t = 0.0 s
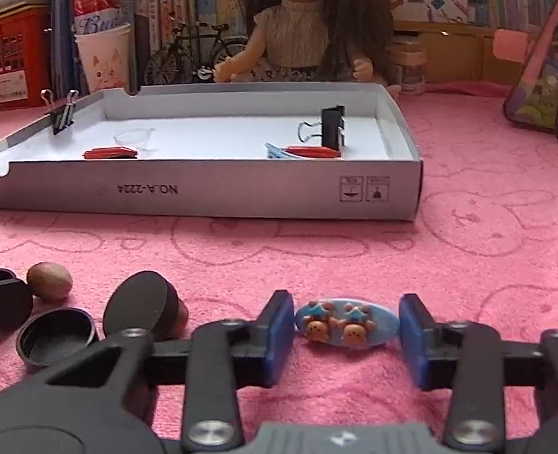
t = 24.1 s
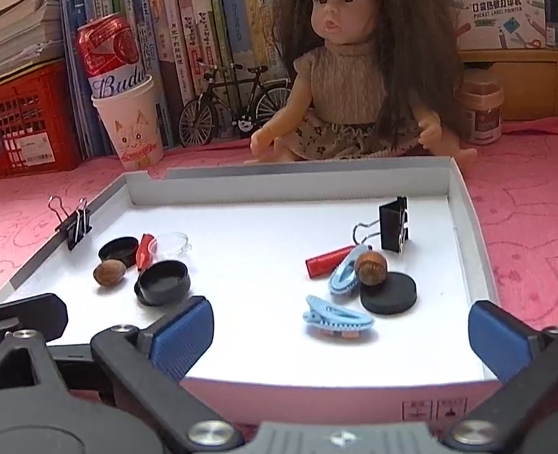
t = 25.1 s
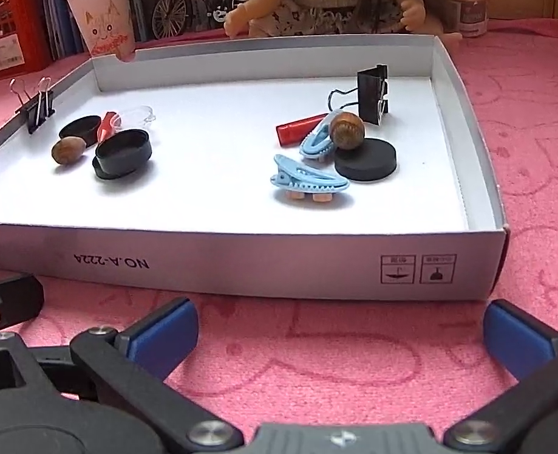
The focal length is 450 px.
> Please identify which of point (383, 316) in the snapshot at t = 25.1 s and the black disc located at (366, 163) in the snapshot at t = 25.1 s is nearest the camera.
point (383, 316) in the snapshot at t = 25.1 s
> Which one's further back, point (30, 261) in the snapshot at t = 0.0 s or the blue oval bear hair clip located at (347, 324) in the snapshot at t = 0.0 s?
point (30, 261) in the snapshot at t = 0.0 s
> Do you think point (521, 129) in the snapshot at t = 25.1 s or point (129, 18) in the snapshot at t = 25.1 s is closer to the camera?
point (521, 129) in the snapshot at t = 25.1 s
